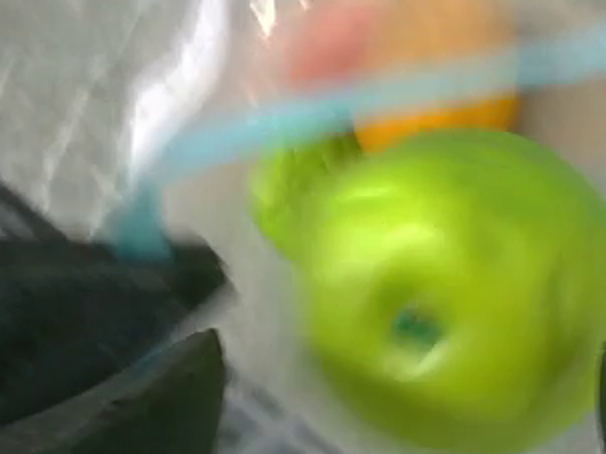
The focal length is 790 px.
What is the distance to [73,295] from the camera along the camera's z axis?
178 mm

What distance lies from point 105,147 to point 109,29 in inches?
2.90

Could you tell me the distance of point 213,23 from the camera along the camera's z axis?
1.455ft

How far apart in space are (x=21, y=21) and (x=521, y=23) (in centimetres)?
38.1

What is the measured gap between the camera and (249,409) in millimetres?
466

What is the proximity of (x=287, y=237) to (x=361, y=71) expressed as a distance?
7.6cm

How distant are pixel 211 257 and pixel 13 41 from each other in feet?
1.484

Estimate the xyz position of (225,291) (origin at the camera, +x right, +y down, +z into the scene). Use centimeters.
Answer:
(-1.8, 1.6, 19.7)

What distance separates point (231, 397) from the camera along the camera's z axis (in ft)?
1.555

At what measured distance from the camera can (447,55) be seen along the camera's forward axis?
0.925 feet

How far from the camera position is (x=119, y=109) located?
518 mm

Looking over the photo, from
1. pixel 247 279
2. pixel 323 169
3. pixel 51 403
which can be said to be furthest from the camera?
pixel 247 279

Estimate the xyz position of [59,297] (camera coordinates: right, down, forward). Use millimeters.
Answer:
(-51, 15, 177)

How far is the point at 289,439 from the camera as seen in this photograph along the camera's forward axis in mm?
447

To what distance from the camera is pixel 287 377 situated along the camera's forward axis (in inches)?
17.56

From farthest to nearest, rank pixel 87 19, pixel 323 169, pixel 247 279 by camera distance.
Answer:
pixel 87 19 → pixel 247 279 → pixel 323 169

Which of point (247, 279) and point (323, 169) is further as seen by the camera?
point (247, 279)

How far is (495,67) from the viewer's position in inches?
11.45

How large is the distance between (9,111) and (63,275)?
46.4cm

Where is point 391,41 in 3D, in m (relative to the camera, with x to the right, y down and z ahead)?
(0.034, -0.070, 0.299)

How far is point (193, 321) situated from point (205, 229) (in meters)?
0.285

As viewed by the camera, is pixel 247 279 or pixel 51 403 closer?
pixel 51 403
